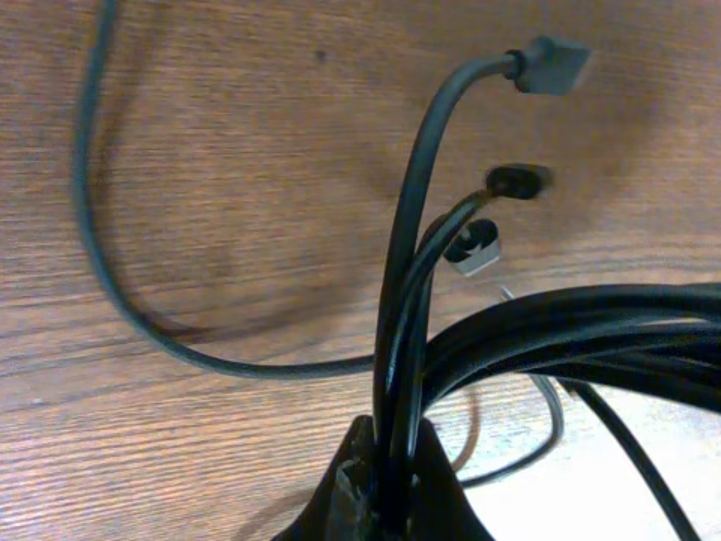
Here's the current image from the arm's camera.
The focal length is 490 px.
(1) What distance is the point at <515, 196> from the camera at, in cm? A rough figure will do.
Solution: 18 cm
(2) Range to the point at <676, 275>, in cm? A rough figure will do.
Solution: 20 cm
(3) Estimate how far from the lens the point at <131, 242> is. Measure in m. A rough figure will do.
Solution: 0.15 m
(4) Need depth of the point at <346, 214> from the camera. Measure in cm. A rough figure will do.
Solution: 16 cm
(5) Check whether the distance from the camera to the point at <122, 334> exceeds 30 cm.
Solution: No
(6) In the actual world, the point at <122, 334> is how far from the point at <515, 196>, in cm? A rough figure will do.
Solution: 14 cm
